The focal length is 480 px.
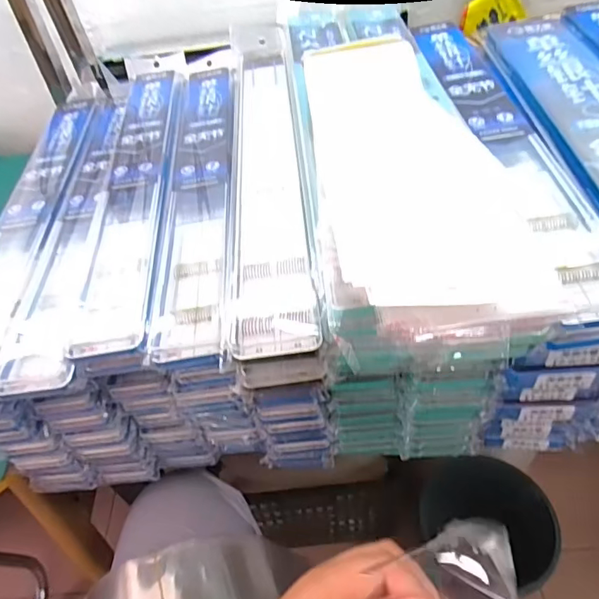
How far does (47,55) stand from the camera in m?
0.625

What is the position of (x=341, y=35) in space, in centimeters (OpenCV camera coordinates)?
(4.4, -27.8, 50.9)

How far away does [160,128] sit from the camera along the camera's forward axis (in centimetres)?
52.0

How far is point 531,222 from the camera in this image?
33.9 cm

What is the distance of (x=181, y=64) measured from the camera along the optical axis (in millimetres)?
632

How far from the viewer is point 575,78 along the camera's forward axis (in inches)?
18.73

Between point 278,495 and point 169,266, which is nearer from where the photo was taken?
point 169,266

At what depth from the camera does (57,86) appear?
25.53 inches

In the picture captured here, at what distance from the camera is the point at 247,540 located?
535 millimetres

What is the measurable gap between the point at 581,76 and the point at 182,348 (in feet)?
1.509

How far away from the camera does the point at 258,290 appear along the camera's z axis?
1.080 feet

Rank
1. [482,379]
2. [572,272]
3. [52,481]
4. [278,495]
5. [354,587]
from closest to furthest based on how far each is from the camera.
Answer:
[354,587] < [572,272] < [482,379] < [52,481] < [278,495]

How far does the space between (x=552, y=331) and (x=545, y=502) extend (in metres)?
0.661

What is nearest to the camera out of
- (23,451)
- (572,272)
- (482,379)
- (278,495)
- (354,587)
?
(354,587)

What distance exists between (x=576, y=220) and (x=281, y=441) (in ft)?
0.942

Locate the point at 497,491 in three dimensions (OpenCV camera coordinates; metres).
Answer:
(0.348, 0.337, 0.852)

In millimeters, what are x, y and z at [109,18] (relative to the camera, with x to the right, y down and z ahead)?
(-297, -440, 757)

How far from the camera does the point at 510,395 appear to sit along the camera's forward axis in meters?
0.368

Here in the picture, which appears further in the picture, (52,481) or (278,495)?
(278,495)

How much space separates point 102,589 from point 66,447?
0.165 meters

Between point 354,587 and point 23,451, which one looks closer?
point 354,587

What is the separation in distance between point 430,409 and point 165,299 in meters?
0.218

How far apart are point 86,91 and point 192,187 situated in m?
0.313
